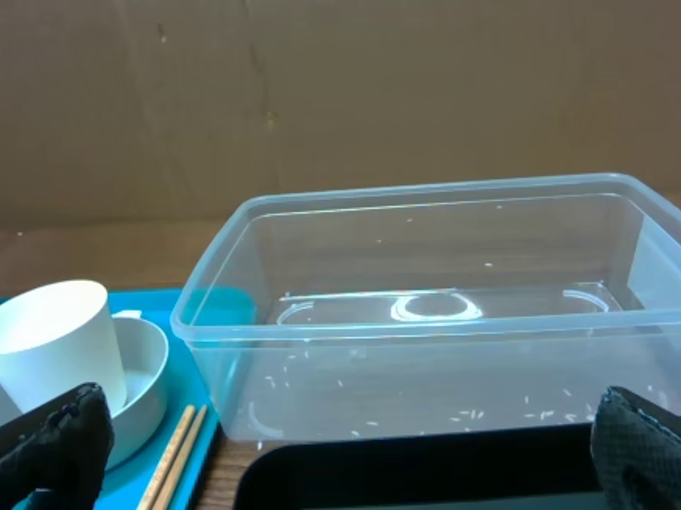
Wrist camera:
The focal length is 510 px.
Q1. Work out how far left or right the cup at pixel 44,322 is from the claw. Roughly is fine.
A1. 201 millimeters left

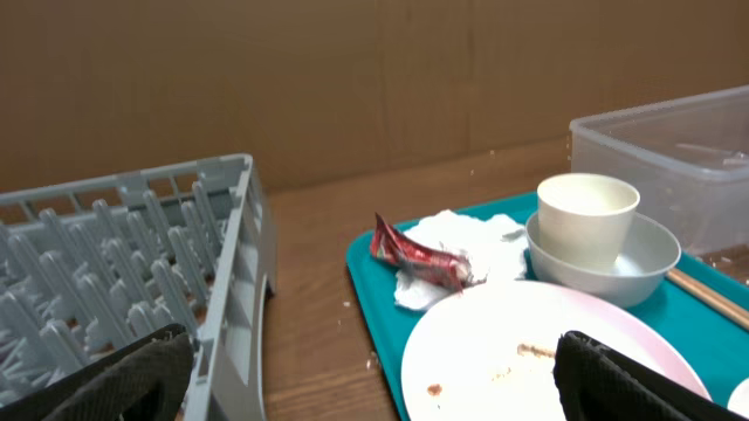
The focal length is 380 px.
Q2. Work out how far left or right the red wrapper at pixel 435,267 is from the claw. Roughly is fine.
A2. 54 millimeters right

